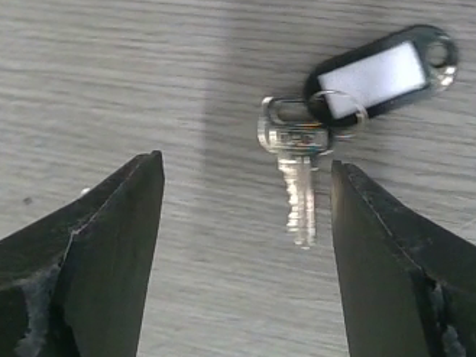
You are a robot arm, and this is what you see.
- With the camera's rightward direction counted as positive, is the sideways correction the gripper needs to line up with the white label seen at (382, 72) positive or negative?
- Positive
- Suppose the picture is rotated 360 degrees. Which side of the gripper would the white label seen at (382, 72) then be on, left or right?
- Right
